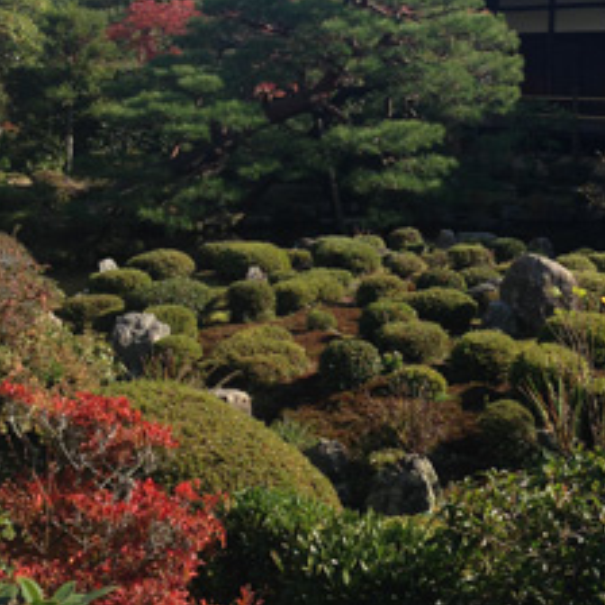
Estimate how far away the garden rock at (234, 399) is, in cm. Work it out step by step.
Edges: (212, 388), (252, 408)
Real size ≈ 37.9 cm
Apparent size = √((252 - 212)² + (408 - 388)²) = 45 px
Focal length ≈ 1010 px
Distance = focal length · real size / apparent size = 1010 · 37.9 / 45 = 850.6 cm
